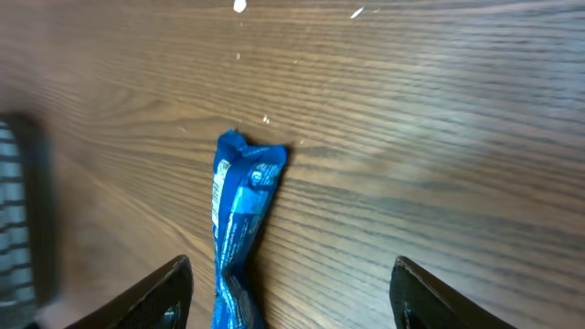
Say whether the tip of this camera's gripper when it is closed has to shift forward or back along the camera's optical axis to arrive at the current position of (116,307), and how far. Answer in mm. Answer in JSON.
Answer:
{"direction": "back", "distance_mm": 33}

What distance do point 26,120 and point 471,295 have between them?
2.136 feet

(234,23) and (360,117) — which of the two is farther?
(234,23)

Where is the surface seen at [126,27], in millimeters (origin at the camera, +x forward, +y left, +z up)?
(298, 166, 137)

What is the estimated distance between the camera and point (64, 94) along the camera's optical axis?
40.2 cm

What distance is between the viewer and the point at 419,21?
15.2 centimetres

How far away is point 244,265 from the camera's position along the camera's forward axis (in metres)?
0.25

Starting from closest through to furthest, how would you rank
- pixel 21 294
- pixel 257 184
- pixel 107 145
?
pixel 257 184
pixel 107 145
pixel 21 294

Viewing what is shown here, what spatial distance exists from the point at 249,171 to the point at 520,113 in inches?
5.83

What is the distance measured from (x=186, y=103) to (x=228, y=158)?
0.293ft

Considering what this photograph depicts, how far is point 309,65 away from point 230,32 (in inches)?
2.93

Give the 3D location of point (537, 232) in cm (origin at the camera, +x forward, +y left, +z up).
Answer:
(13.7, -11.6, -3.2)

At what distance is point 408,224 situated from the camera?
170 mm

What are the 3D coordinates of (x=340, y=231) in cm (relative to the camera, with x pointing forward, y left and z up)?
(19.5, -3.3, -4.5)

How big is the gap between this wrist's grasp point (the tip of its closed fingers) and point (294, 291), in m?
0.14

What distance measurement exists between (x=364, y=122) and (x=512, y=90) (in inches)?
2.82

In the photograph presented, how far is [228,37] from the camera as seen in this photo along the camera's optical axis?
0.738 ft

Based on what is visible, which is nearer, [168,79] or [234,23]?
[234,23]

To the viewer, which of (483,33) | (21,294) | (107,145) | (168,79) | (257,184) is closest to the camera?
(483,33)

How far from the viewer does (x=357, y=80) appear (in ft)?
0.57

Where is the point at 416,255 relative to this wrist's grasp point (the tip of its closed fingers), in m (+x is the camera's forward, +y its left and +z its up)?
(0.075, -0.073, -0.018)

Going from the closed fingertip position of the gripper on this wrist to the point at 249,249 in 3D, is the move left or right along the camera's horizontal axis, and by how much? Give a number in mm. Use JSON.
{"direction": "left", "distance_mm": 30}

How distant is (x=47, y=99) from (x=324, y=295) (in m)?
0.48

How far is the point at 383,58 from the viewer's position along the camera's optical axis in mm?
164

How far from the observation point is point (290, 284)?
22.6 centimetres

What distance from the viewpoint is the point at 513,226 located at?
14.2 centimetres

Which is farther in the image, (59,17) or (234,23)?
(59,17)
